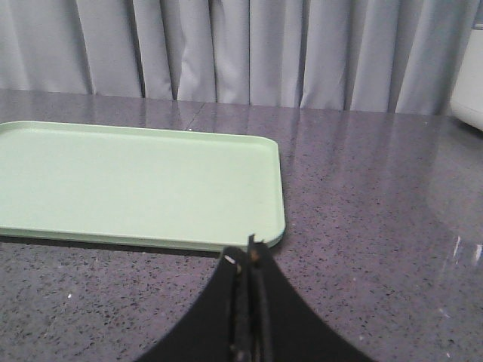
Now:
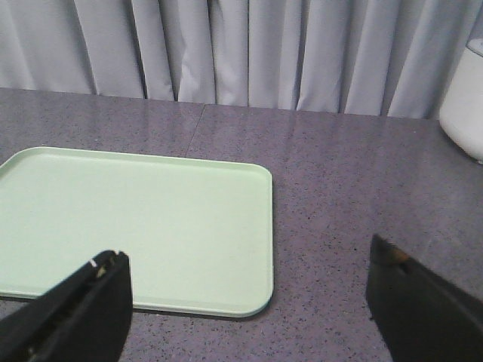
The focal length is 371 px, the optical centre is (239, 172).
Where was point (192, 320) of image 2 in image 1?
[187, 258]
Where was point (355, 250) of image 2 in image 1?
[378, 204]
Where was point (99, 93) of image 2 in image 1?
[95, 92]
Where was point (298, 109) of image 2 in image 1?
[302, 106]
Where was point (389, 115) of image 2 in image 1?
[396, 111]
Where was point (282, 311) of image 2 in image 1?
[297, 251]
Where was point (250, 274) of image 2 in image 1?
[256, 219]
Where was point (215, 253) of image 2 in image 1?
[215, 203]
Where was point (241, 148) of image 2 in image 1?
[243, 130]
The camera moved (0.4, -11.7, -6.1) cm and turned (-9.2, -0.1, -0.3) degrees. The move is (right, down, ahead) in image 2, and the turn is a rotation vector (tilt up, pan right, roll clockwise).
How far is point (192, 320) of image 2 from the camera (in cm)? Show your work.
Same point in image 1: (187, 258)
Lens distortion: small
With the camera's turn undone = (187, 258) rotated by (9.2, 0.1, 0.3) degrees = (189, 197)
Disparity in y = 197 - 320 = -123 px
Pixels from centre = 197 - 172 = 25 px
Depth = (focal length * move down - pixels from centre * move ahead) / disparity = (371 * (-11.7) - 25 * (-6.1)) / (-123) = (-4340.7 - (-152.5)) / (-123) = -4188.2 / (-123) = 34.1 cm
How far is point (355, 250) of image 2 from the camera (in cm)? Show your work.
Same point in image 1: (378, 204)
Lens distortion: small
With the camera's turn undone = (378, 204) rotated by (9.2, 0.1, 0.3) degrees = (379, 145)
Disparity in y = 145 - 250 = -105 px
Pixels from centre = 145 - 172 = -27 px
Depth = (focal length * move down - pixels from centre * move ahead) / disparity = (371 * (-11.7) - (-27) * (-6.1)) / (-105) = (-4340.7 - 164.7) / (-105) = -4505.4 / (-105) = 42.9 cm
